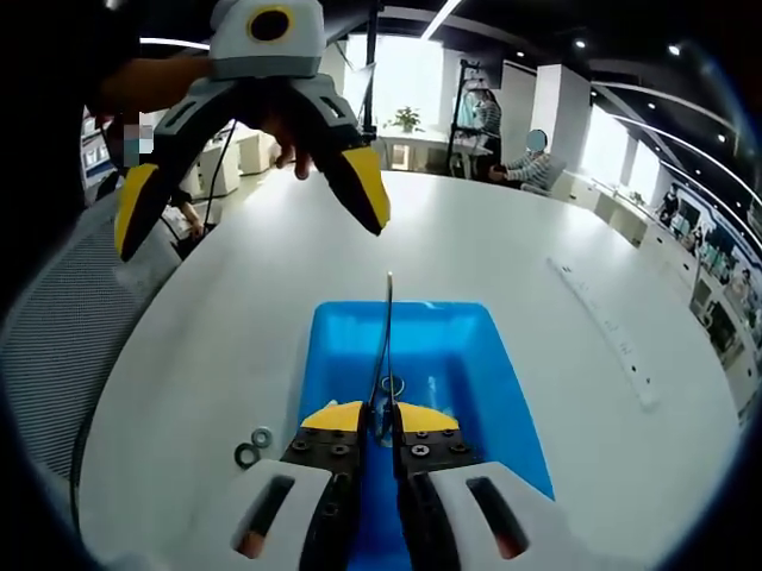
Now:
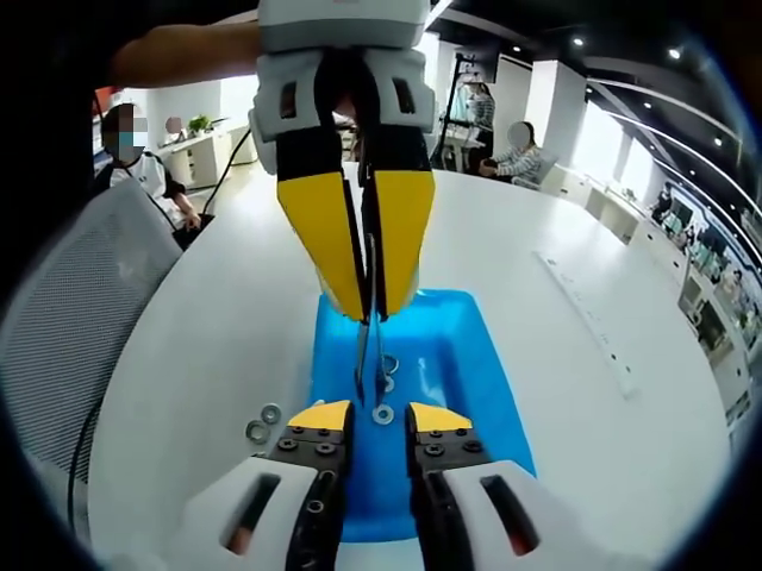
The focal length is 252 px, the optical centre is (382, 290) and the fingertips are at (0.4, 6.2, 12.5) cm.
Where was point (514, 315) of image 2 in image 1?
[531, 327]
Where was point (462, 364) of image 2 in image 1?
[475, 382]
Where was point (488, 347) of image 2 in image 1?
[504, 363]
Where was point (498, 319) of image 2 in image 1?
[513, 332]
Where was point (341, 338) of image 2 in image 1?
[341, 353]
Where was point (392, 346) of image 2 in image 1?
[399, 365]
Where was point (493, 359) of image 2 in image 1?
[510, 379]
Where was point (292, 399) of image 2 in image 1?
[285, 421]
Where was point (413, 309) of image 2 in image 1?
[421, 324]
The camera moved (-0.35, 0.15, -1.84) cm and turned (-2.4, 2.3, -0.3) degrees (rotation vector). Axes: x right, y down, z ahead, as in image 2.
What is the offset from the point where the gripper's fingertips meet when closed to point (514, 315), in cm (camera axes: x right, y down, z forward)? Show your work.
Same point in image 1: (531, 327)
Lens distortion: too large to triangulate
Depth ≈ 26.0 cm
Right of the camera ≈ 15.2 cm
Down from the camera ≈ 2.9 cm
Offset = (right, down, depth) - fingertips = (15.2, 2.9, 26.0) - (0.4, 6.2, 12.5) = (14.8, -3.3, 13.5) cm
If I closed now, would that point be between the fingertips? no
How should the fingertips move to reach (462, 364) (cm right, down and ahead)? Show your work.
Same point in image 1: (475, 382)
Lens distortion: small
Corrected for the turn = (475, 382) rotated by (2.4, -2.3, 0.3) degrees = (462, 369)
Shift in y = 369 - 364 = 5 px, too small to triangulate
Depth ≈ 19.3 cm
Right of the camera ≈ 6.5 cm
Down from the camera ≈ 6.1 cm
Offset = (right, down, depth) - fingertips = (6.5, 6.1, 19.3) - (0.4, 6.2, 12.5) = (6.1, -0.1, 6.8) cm
If I closed now, would that point be between the fingertips? no
